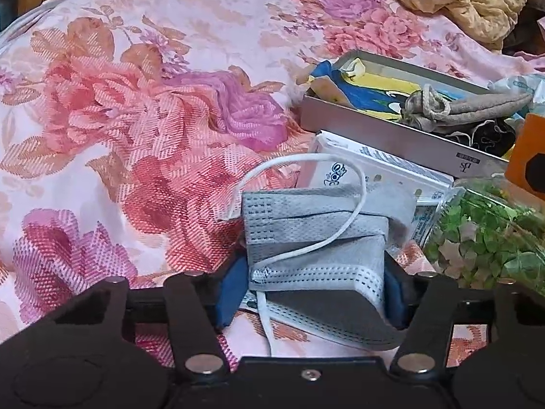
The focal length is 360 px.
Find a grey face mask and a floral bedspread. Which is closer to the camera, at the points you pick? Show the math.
Grey face mask: at (326, 292), depth ~ 12.1 cm
Floral bedspread: at (98, 150), depth ~ 15.2 cm
Compare the depths: 12.1 < 15.2
Closer: grey face mask
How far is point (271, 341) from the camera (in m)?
0.119
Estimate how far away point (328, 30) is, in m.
0.631
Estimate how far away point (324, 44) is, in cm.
58.4
